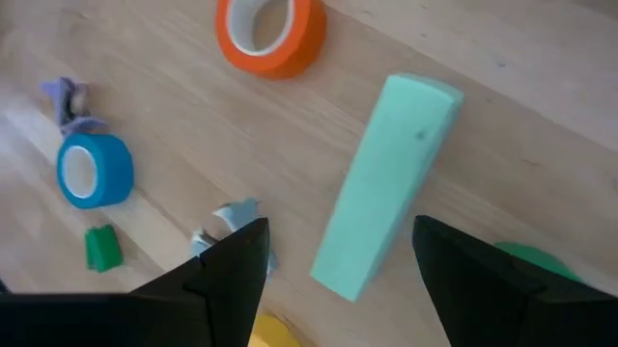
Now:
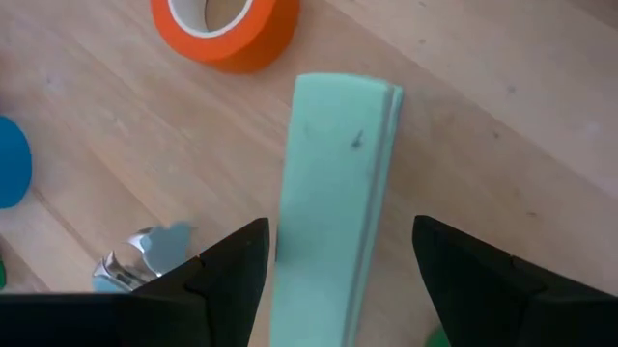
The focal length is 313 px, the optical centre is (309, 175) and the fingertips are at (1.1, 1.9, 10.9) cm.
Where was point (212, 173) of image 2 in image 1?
[270, 159]
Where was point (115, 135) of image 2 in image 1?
[195, 139]
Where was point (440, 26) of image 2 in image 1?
[439, 22]
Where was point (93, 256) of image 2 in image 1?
[185, 234]
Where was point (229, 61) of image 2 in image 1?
[275, 70]
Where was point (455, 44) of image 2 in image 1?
[452, 35]
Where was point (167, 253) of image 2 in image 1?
[242, 219]
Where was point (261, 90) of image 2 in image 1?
[302, 89]
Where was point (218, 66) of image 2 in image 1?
[268, 75]
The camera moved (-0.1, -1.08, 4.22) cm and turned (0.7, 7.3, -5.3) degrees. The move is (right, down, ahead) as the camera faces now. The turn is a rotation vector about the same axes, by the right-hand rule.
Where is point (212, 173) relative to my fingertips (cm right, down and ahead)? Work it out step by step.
In image 1: (270, 159)
Lens distortion: small
With the camera's turn undone = (270, 159) rotated by (-0.7, -7.3, 5.3) degrees = (230, 157)
Shift in x = 230 - 212 = 18 px
Pixels from centre = 230 - 309 = -79 px
Depth = (focal length * move right - pixels from centre * move ahead) / shift = (313 * (-0.1) - (-79) * 4.22) / 18 = (-31.3 - (-333.38)) / 18 = 302.08 / 18 = 16.8 cm
Right of the camera = (x - centre x) * depth / focal length = (212 - 309) * 16.8 / 313 = -5.2 cm
Down from the camera = (y - centre y) * depth / focal length = (173 - 175) * 16.8 / 313 = -0.1 cm
From the fingertips = (right, down, depth) - fingertips = (-5.2, -0.1, 16.8) - (1.1, 1.9, 10.9) = (-6.3, -2.0, 5.9) cm
Between the fingers? no
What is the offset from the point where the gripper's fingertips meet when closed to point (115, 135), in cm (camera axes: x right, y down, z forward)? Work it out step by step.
In image 1: (195, 139)
Lens distortion: small
With the camera's turn undone = (195, 139) rotated by (-0.7, -7.3, 5.3) degrees = (152, 128)
Shift in x = 152 - 115 = 37 px
Pixels from centre = 152 - 309 = -157 px
Depth = (focal length * move right - pixels from centre * move ahead) / shift = (313 * (-0.1) - (-157) * 4.22) / 37 = (-31.3 - (-662.54)) / 37 = 631.24 / 37 = 17.1 cm
Right of the camera = (x - centre x) * depth / focal length = (115 - 309) * 17.1 / 313 = -10.6 cm
Down from the camera = (y - centre y) * depth / focal length = (135 - 175) * 17.1 / 313 = -2.2 cm
From the fingertips = (right, down, depth) - fingertips = (-10.6, -2.2, 17.1) - (1.1, 1.9, 10.9) = (-11.7, -4.1, 6.2) cm
Between the fingers? no
